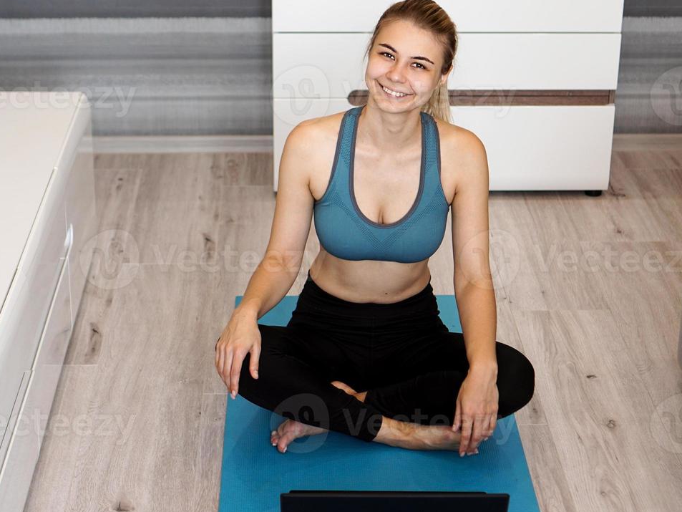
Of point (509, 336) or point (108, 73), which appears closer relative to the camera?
point (509, 336)

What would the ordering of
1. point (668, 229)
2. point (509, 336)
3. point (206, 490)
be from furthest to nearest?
point (668, 229)
point (509, 336)
point (206, 490)

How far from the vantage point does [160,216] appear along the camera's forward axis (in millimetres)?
3234

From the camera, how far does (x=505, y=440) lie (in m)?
2.25

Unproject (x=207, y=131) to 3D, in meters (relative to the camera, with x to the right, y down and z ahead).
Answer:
(-0.43, -0.40, 3.63)

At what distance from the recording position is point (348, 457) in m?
2.16

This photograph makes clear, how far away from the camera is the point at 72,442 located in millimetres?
2265

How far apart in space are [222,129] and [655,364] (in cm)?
168

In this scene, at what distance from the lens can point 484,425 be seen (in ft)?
6.69

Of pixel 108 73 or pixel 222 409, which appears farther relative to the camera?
pixel 108 73

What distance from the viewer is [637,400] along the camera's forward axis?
242 cm

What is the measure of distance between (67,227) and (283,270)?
676 millimetres

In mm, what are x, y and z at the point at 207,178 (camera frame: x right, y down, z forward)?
(-417, -240, 3477)

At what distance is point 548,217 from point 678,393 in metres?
0.93

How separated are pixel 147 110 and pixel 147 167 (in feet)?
0.63

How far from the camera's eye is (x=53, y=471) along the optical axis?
2.18 meters

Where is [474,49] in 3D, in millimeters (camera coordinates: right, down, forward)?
(375, -582, 3147)

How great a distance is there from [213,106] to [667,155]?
1498mm

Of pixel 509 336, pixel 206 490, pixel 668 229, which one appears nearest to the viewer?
pixel 206 490

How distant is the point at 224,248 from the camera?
3057 mm

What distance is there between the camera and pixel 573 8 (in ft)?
10.2

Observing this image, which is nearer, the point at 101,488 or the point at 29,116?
the point at 101,488

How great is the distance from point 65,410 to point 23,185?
49cm
